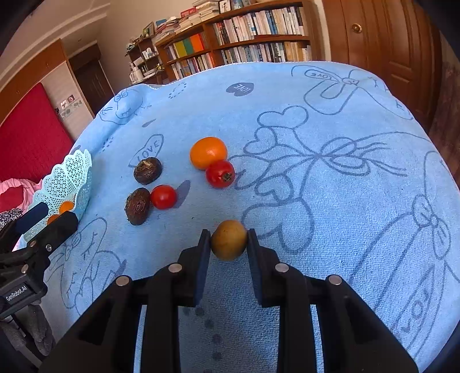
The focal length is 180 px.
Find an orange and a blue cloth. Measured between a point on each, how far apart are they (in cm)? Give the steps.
Orange: at (208, 150), depth ≈ 18.3 cm
Blue cloth: at (342, 184), depth ≈ 14.3 cm
Difference across the image ≈ 13.4 cm
Depth difference = 18.3 − 14.3 = 4.0 cm
Total distance = √(difference across the image² + depth difference²) = √(13.4² + 4.0²) = 14.0 cm
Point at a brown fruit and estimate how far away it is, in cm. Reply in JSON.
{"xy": [229, 238], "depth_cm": 10.9}
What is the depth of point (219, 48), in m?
1.108
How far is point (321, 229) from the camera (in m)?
0.123
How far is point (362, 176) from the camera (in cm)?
14.0
